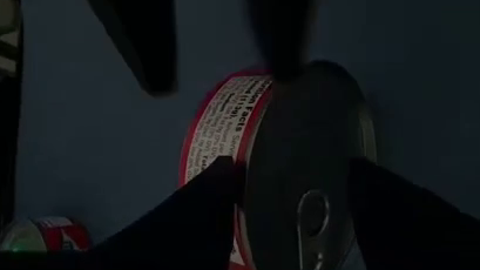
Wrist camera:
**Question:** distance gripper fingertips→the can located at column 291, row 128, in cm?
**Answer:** 1.6

